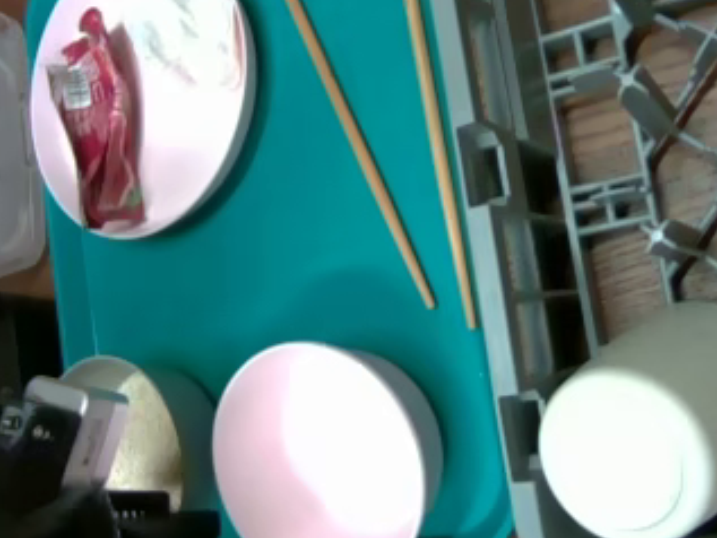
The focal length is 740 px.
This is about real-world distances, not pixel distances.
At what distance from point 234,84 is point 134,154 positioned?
9.2 cm

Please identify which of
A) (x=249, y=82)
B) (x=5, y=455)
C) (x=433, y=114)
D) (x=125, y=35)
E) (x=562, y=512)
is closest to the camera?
(x=562, y=512)

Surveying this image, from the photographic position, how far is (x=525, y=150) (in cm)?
29.3

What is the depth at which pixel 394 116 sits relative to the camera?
38.4cm

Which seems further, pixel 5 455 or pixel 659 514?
pixel 5 455

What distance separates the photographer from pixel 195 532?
1.249 feet

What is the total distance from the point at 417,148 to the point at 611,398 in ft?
0.649

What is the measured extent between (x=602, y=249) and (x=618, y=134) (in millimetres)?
52

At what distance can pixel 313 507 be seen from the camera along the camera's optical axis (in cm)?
38.5

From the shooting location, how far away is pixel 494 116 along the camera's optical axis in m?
0.279

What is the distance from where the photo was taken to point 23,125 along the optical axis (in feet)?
1.751

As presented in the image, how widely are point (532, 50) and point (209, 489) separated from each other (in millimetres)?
288

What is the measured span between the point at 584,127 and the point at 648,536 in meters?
0.187

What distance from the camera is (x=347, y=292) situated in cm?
39.9

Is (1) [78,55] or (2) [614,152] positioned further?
(1) [78,55]

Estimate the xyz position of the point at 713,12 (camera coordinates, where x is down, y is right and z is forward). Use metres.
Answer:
(-0.110, 0.152, 0.298)

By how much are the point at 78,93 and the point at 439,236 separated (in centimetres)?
27.2

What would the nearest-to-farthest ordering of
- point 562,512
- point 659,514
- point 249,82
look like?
point 659,514 → point 562,512 → point 249,82

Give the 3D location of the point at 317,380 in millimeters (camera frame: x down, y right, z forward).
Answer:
(56, -19, 374)

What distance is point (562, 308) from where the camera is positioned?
0.989ft

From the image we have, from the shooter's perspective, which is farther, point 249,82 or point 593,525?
point 249,82

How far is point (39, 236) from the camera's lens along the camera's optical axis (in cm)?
53.2

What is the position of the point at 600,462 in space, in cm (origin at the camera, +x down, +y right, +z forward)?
(5.8, 7.3, 21.5)
